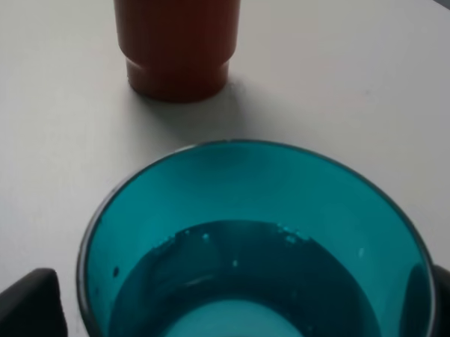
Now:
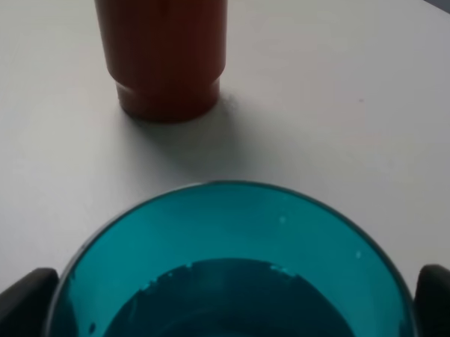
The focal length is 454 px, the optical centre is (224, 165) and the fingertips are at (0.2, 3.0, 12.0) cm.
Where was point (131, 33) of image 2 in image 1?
[146, 9]
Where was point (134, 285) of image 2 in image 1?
[153, 238]
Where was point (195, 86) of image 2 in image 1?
[205, 67]
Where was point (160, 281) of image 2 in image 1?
[178, 237]
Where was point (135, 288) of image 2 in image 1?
[155, 241]
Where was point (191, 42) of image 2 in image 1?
[204, 22]
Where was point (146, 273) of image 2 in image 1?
[162, 228]
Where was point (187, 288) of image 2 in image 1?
[199, 247]
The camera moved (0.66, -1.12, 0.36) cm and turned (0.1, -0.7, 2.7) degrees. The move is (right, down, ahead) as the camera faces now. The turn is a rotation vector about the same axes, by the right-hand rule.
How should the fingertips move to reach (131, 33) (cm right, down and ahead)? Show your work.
Same point in image 1: (146, 9)
Lens distortion: small
Without the rotation = (146, 9) rotated by (-0.1, 0.7, -2.7) degrees = (145, 14)
Disparity in y = 14 − 33 = -19 px
Pixels from centre = 14 − 165 = -151 px
Depth = (focal length × move down − pixels from centre × move ahead) ÷ disparity = (454 × (-1.12) − (-151) × 0.36) ÷ (-19) = (-508.48 − (-54.36)) ÷ (-19) = -454.12 ÷ (-19) = 23.9 cm
Right of the camera = (x − centre x) × depth ÷ focal length = (131 − 224) × 23.9 ÷ 454 = -4.9 cm
Down from the camera = (y − centre y) × depth ÷ focal length = (33 − 165) × 23.9 ÷ 454 = -6.9 cm
From the fingertips = (right, down, depth) − fingertips = (-4.9, -6.9, 23.9) − (0.2, 3.0, 12.0) = (-5.1, -9.9, 11.9) cm
Between the fingers? no
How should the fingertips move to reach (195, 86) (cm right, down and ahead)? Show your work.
Same point in image 1: (205, 67)
Lens distortion: small
Without the rotation = (205, 67) rotated by (-0.1, 0.7, -2.7) degrees = (206, 69)
Disparity in y = 69 − 86 = -17 px
Pixels from centre = 69 − 165 = -96 px
Depth = (focal length × move down − pixels from centre × move ahead) ÷ disparity = (454 × (-1.12) − (-96) × 0.36) ÷ (-17) = (-508.48 − (-34.56)) ÷ (-17) = -473.92 ÷ (-17) = 27.9 cm
Right of the camera = (x − centre x) × depth ÷ focal length = (195 − 224) × 27.9 ÷ 454 = -1.8 cm
Down from the camera = (y − centre y) × depth ÷ focal length = (86 − 165) × 27.9 ÷ 454 = -4.9 cm
From the fingertips = (right, down, depth) − fingertips = (-1.8, -4.9, 27.9) − (0.2, 3.0, 12.0) = (-2.0, -7.9, 15.9) cm
Between the fingers? no
